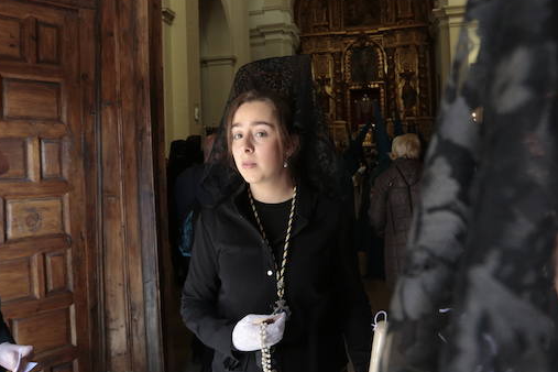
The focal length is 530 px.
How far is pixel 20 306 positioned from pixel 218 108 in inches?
269

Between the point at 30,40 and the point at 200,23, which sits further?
the point at 200,23

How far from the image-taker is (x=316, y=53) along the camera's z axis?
16.2 meters

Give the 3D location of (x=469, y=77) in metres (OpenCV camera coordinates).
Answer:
(0.19, -0.11, 0.52)

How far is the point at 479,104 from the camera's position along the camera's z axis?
1.69ft

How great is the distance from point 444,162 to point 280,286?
1.35 metres

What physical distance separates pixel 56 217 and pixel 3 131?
2.13ft

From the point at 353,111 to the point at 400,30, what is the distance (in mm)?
2765

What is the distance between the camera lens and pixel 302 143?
6.95ft

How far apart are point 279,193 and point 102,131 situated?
205 cm

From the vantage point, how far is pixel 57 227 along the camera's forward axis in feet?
11.3

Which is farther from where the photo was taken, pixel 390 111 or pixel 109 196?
pixel 390 111

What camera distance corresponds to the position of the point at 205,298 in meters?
1.99

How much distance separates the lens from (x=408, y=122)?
51.4 ft

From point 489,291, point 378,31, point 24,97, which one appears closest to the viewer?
point 489,291

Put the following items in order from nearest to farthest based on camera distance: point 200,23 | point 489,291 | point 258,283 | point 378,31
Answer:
point 489,291 → point 258,283 → point 200,23 → point 378,31

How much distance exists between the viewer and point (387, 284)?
577 cm

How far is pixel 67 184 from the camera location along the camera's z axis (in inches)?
137

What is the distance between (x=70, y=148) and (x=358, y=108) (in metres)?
13.4

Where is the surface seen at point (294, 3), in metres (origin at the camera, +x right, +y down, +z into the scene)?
(0.46, -5.49, 15.70)

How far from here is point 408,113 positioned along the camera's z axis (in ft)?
52.0

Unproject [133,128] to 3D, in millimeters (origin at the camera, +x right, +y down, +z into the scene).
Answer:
(-992, -395, 3552)

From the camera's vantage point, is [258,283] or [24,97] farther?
[24,97]
